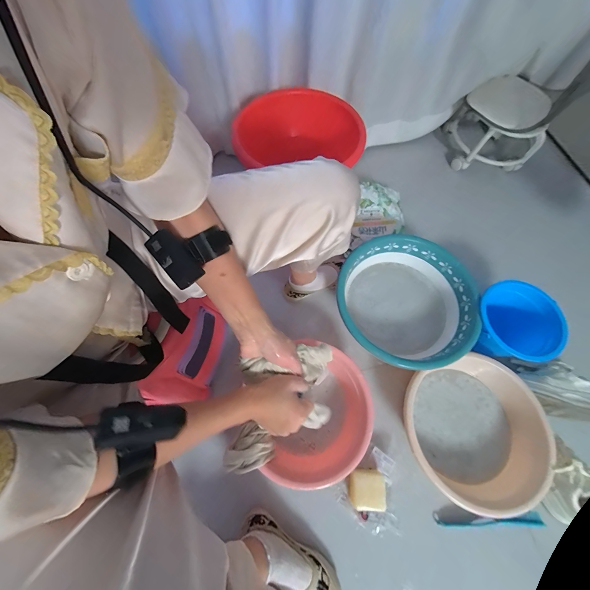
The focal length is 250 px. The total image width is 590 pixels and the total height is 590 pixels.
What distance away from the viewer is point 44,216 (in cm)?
16.5

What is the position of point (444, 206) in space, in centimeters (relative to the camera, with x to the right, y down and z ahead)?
(72.6, -42.9, 123.3)

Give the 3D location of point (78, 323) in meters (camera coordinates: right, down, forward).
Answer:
(-0.184, 0.024, 0.215)

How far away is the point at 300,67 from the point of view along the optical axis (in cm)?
74.8

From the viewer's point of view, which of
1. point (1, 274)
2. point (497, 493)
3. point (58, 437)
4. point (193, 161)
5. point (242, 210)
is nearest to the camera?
point (1, 274)

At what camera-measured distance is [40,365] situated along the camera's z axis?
0.203 m

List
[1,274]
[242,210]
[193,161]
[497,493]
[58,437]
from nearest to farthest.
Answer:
[1,274]
[58,437]
[193,161]
[242,210]
[497,493]

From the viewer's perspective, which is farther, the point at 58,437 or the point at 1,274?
the point at 58,437

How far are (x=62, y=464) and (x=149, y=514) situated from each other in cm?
10.5

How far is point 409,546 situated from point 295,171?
0.808 metres

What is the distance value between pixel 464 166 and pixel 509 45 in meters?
0.383

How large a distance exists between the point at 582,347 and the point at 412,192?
100.6 centimetres

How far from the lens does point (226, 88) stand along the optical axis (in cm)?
78.1

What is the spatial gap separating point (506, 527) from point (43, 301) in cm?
95.1

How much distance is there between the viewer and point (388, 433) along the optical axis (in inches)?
26.56

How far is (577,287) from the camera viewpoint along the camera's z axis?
1040mm

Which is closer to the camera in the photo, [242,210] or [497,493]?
[242,210]

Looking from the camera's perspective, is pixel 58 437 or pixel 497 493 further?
pixel 497 493

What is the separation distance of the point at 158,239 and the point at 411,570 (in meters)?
0.821

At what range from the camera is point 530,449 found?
56.7cm

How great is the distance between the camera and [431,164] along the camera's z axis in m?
1.168

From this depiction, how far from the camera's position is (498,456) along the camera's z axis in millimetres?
616

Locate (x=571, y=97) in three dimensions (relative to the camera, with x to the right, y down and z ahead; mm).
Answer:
(934, -667, 857)
